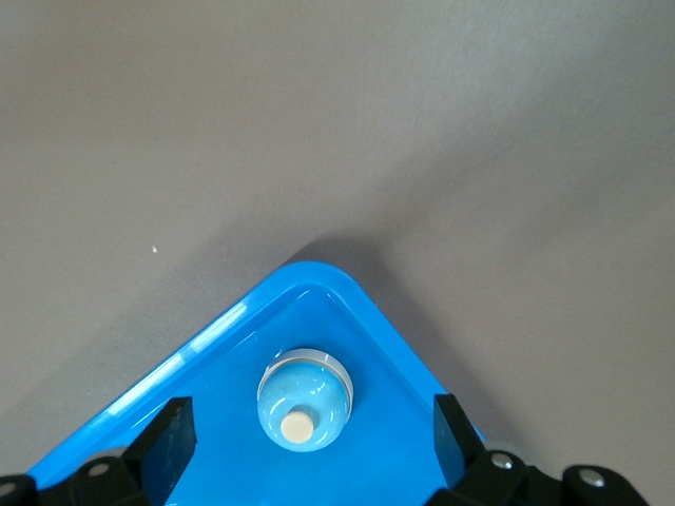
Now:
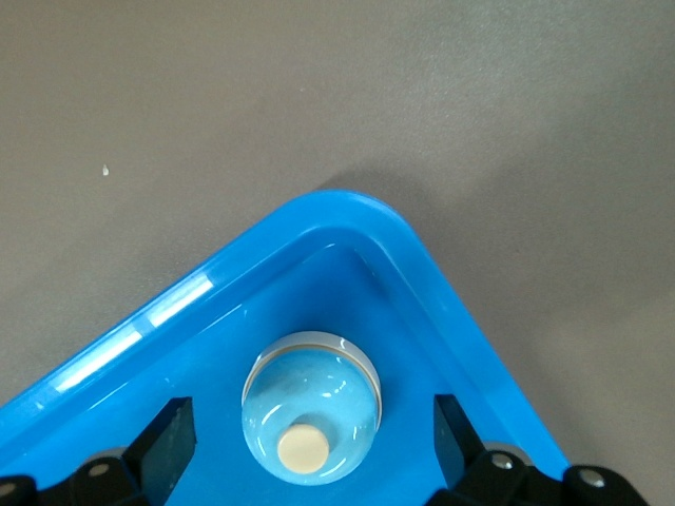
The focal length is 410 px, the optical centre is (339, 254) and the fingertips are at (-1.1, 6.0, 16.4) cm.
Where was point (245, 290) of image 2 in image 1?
[254, 323]
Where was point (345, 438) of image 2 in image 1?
[325, 419]
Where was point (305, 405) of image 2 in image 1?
[297, 399]
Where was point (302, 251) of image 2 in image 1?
[290, 297]
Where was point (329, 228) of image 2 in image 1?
[305, 285]
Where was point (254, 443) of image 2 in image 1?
[266, 425]
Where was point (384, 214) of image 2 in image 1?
[339, 275]
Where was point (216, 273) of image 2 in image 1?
[235, 315]
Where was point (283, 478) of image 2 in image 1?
[286, 447]
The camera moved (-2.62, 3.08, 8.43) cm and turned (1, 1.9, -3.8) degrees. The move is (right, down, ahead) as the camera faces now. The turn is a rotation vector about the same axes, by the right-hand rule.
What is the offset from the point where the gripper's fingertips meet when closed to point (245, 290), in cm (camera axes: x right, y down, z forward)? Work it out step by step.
Same point in image 1: (254, 323)
Lens distortion: small
Without the rotation = (254, 323) rotated by (-1, -1.9, 3.8) degrees = (235, 325)
Shift in y = 325 - 290 = 35 px
Pixels from centre = 325 - 254 = 71 px
Depth = (focal length * move down - pixels from centre * move ahead) / shift = (410 * 3.08 - 71 * 8.43) / 35 = (1262.8 - 598.53) / 35 = 664.27 / 35 = 19.0 cm
Right of the camera = (x - centre x) * depth / focal length = (245 - 339) * 19.0 / 410 = -4.4 cm
Down from the camera = (y - centre y) * depth / focal length = (290 - 254) * 19.0 / 410 = 1.7 cm
Offset = (right, down, depth) - fingertips = (-4.4, 1.7, 19.0) - (-1.1, 6.0, 16.4) = (-3.3, -4.3, 2.6) cm
Between the fingers? no
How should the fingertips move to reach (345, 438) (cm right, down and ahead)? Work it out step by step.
Same point in image 1: (325, 419)
Lens distortion: small
Without the rotation = (325, 419) rotated by (-1, -1.9, 3.8) degrees = (300, 426)
Shift in x = 300 - 345 = -45 px
Pixels from centre = 300 - 339 = -39 px
Depth = (focal length * move right - pixels from centre * move ahead) / shift = (410 * (-2.62) - (-39) * 8.43) / (-45) = (-1074.2 - (-328.77)) / (-45) = -745.43 / (-45) = 16.6 cm
Right of the camera = (x - centre x) * depth / focal length = (345 - 339) * 16.6 / 410 = 0.2 cm
Down from the camera = (y - centre y) * depth / focal length = (438 - 254) * 16.6 / 410 = 7.4 cm
Offset = (right, down, depth) - fingertips = (0.2, 7.4, 16.6) - (-1.1, 6.0, 16.4) = (1.3, 1.4, 0.2) cm
Between the fingers? maybe
